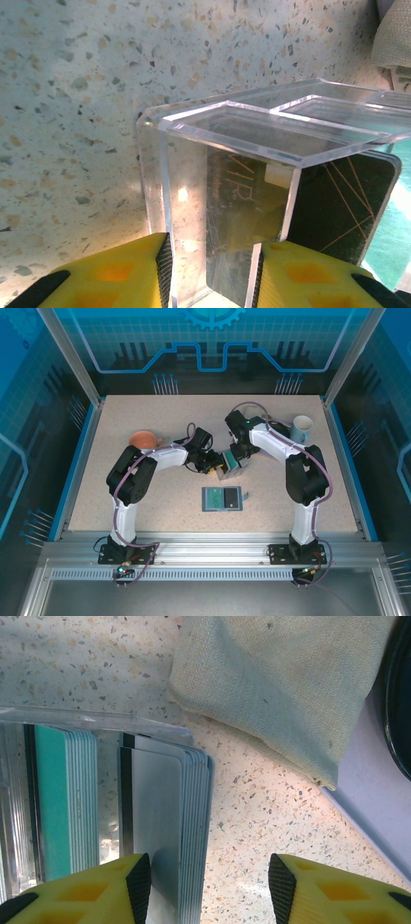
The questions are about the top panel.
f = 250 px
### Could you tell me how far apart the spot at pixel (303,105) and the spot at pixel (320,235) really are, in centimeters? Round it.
about 5 cm

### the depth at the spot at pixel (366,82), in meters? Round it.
about 0.16 m

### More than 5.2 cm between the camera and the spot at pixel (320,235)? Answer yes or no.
yes

